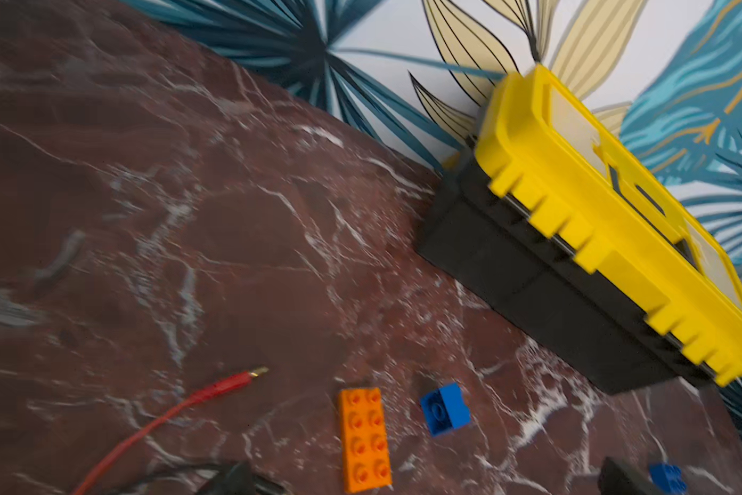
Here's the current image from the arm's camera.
<question>How far left or right of the fingertips is the orange oblong brick located at <360, 404>?
A: 48 mm left
B: 48 mm right</question>
<answer>A</answer>
<question>Along the gripper's pointing direction, would the orange oblong brick located at <360, 404> lie beyond a 60 mm advance?
A: Yes
B: No</question>
<answer>A</answer>
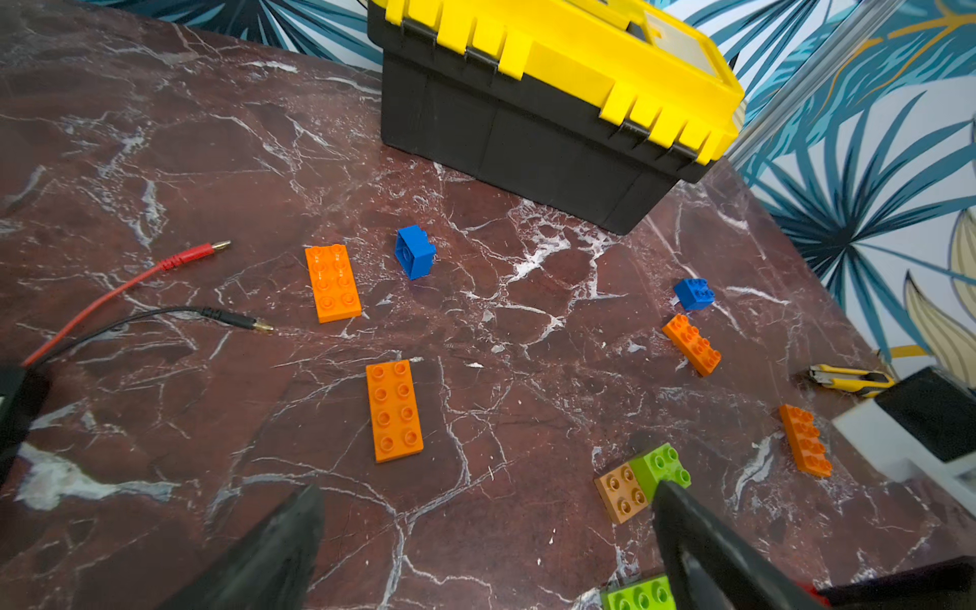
<question>How far left or right of the fingertips is the orange oblong brick located at <693, 344>?
A: 231 mm left
B: 231 mm right</question>
<answer>B</answer>
<question>Along the gripper's pointing direction, would the blue square brick located at <415, 248> lie beyond a 100 mm advance?
A: No
B: Yes</question>
<answer>B</answer>
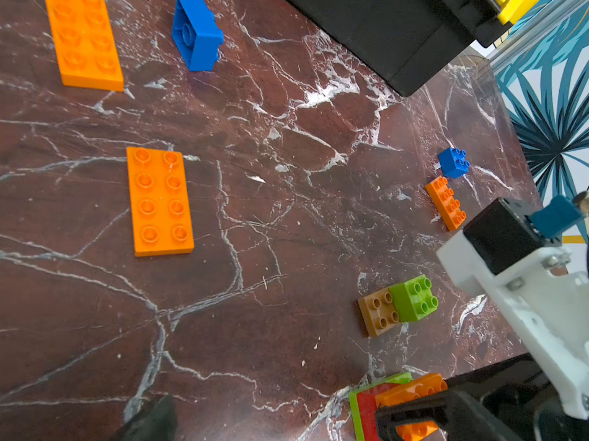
<question>How far left or right of the fingertips is the lime green brick located at <416, 302>?
A: 92 mm left
B: 92 mm right</question>
<answer>B</answer>
<question>Along the gripper's pointing direction, would the lime green brick located at <416, 302> lie beyond a 300 mm advance?
A: No
B: Yes</question>
<answer>A</answer>
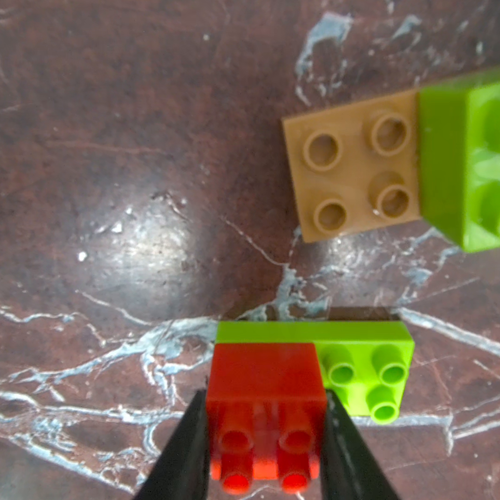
<question>How far left or right of the fingertips is the lime green square brick located at <365, 352>?
A: 32 mm left
B: 32 mm right</question>
<answer>B</answer>
